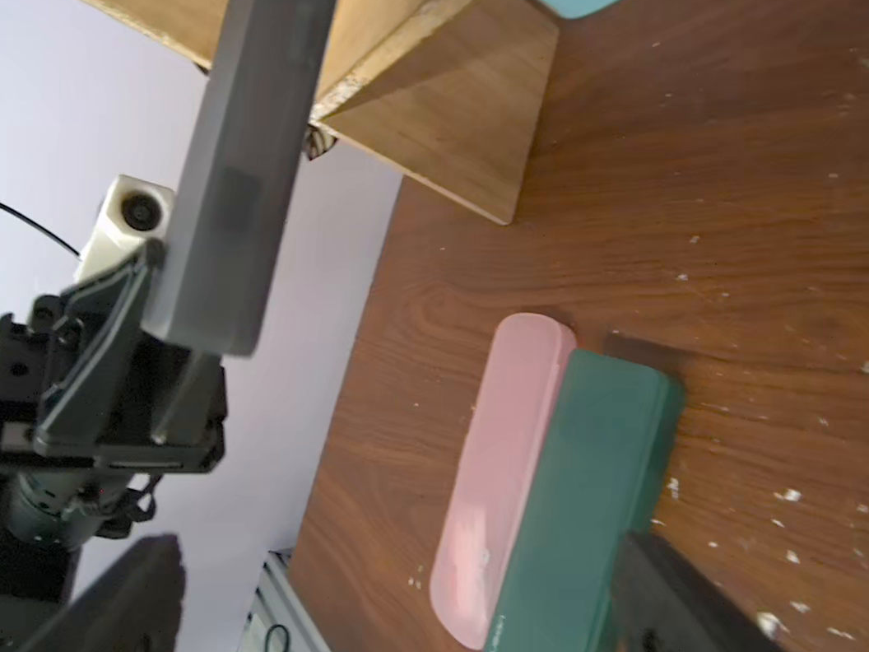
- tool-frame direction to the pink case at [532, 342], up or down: down
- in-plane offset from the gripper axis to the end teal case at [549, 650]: 0.091 m right and 0.237 m down
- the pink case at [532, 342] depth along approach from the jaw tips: 0.286 m
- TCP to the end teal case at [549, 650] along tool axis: 0.125 m
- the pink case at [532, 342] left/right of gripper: right
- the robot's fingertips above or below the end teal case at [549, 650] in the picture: above
